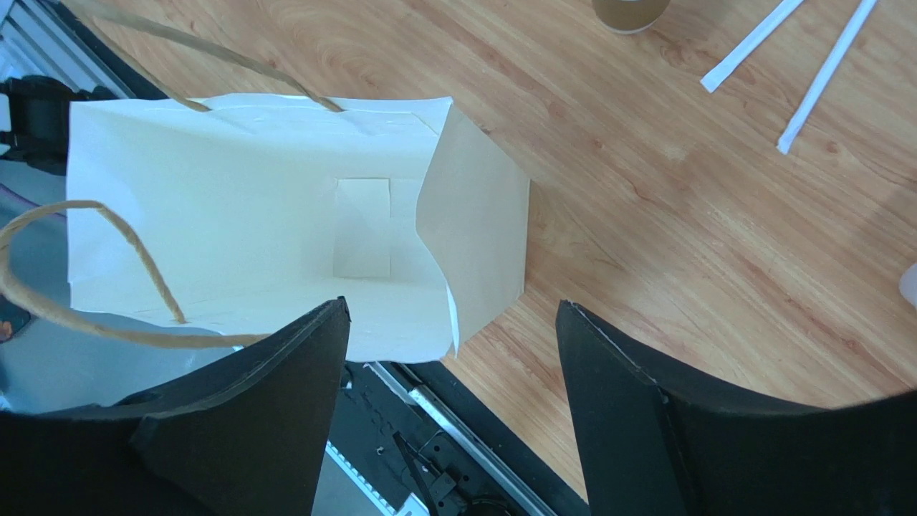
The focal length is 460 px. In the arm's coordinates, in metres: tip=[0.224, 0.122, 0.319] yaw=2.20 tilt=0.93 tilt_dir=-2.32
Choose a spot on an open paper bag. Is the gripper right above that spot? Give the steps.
Open paper bag: at (248, 216)
Going straight down, the gripper lands at: (534, 280)
Error right in the image ≈ -0.203 m
Error up in the image ≈ 0.053 m
Image right, in the arm's axes = (cos(yaw), sin(yaw)) = (cos(2.20), sin(2.20)) = (-0.589, 0.808)
Image up, in the arm's axes = (-sin(yaw), cos(yaw)) = (-0.808, -0.589)
Move = error right × image right + error up × image up = -0.203 × (-0.589, 0.808) + 0.053 × (-0.808, -0.589) = (0.077, -0.195) m
Target = tip + move = (0.224, 0.122) + (0.077, -0.195) = (0.301, -0.073) m
Distance to move = √(0.077² + (-0.195)²) = 0.210 m
Lined up (within 0.02 m)? 0.210 ≥ 0.02, so no
